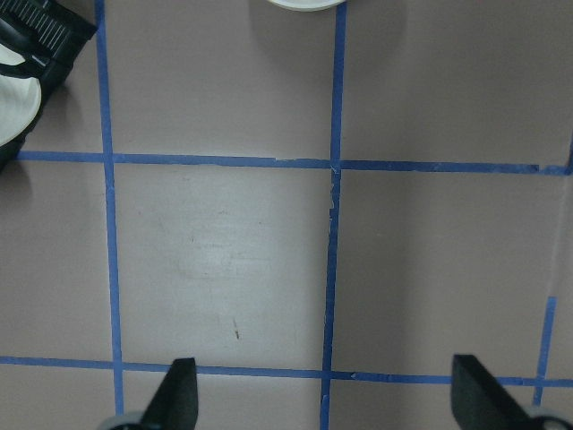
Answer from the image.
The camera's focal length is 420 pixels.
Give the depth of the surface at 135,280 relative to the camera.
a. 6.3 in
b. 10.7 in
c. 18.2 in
c.
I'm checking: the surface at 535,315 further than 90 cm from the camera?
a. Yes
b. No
b.
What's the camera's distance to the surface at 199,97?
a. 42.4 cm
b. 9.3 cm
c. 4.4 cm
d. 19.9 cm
a.
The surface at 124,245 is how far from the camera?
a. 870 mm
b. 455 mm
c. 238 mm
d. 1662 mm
b.
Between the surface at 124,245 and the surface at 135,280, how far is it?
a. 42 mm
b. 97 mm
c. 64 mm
a.
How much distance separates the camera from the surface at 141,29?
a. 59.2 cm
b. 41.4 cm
b.
